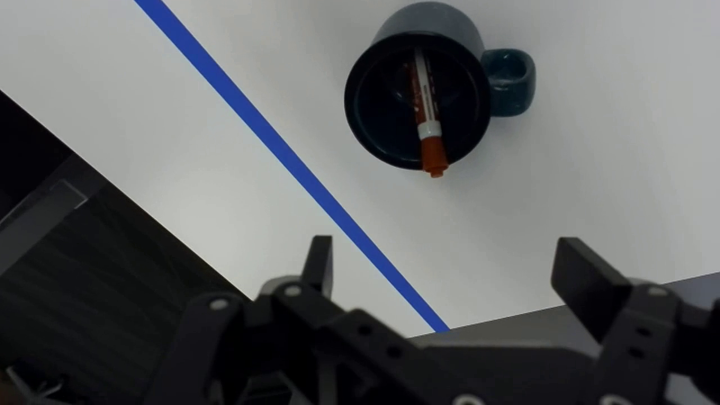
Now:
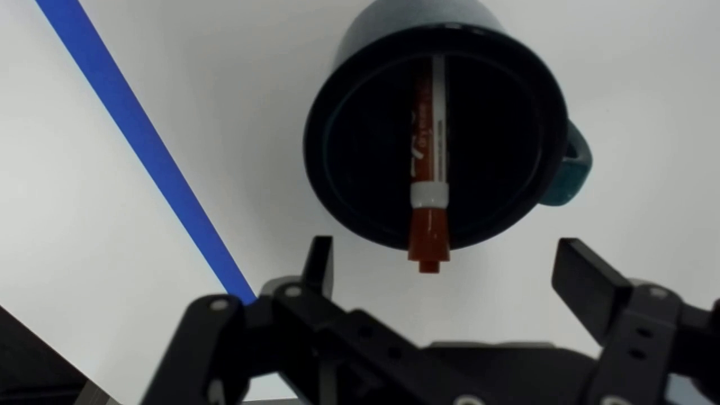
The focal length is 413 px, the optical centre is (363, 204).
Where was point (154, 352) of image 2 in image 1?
hidden
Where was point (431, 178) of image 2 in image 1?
[426, 119]
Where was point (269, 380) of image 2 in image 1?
[408, 317]
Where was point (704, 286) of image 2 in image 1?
out of view
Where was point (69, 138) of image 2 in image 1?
[246, 162]
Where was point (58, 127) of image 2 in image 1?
[239, 157]
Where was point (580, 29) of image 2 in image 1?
out of view
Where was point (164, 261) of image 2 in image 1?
[314, 231]
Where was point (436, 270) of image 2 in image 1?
[440, 173]
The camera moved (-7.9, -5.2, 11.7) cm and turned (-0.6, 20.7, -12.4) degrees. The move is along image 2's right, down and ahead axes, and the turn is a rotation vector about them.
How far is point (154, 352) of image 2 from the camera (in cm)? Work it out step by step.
Same point in image 1: hidden, so can't triangulate
Estimated depth ≈ 43.8 cm
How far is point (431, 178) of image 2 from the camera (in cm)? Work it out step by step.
Same point in image 1: (426, 119)
Lens distortion: small
Without the rotation = (426, 119) rotated by (0.6, -20.7, 12.4) degrees = (294, 114)
Disparity in x = 294 - 431 = -137 px
Pixels from centre = 294 - 363 = -69 px
Depth = (focal length × move right - pixels from centre × move ahead) / disparity = (413 × (-7.9) - (-69) × 11.7) / (-137) = (-3262.7 - (-807.3)) / (-137) = -2455.4 / (-137) = 17.9 cm
